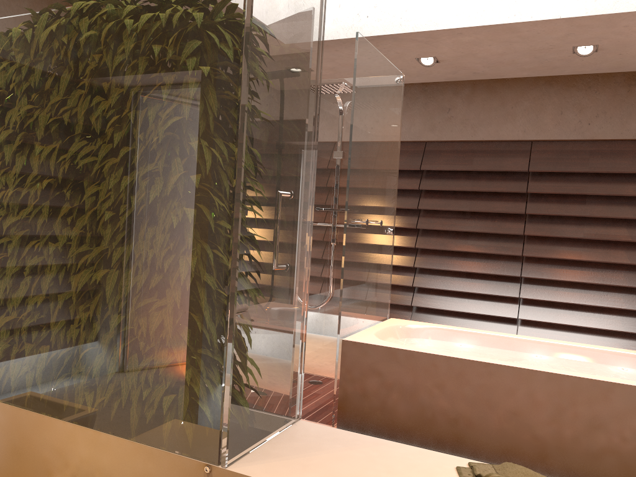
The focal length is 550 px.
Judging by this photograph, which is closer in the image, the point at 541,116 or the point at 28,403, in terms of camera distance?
the point at 28,403

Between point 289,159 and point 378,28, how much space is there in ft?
9.70

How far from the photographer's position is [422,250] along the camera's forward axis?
541 cm

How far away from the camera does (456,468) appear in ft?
4.06

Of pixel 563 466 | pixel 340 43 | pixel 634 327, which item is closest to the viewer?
pixel 563 466

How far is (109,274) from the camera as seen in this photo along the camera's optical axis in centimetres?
131

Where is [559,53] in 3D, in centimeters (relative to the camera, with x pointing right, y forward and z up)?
(179, 408, 137)

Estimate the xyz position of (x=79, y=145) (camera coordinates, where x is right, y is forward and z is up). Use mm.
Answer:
(-584, 1352, 228)

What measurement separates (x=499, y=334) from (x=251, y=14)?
9.50ft

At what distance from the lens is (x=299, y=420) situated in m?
1.48

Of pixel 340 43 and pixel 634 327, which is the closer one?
pixel 340 43

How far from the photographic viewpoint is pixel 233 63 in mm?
1161

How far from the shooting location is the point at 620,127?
4668 mm

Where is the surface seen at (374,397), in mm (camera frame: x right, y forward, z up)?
(305, 2990, -865)

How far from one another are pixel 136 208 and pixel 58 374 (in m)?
0.49

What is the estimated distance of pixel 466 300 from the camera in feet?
17.0

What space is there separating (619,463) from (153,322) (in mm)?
2290

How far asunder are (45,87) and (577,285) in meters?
4.59

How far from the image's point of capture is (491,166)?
5.06m

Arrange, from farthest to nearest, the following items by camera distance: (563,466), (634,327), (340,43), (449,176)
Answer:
(449,176) > (634,327) > (340,43) > (563,466)

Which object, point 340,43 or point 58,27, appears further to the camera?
point 340,43

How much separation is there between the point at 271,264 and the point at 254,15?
543 millimetres

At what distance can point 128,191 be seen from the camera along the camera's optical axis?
1.28m
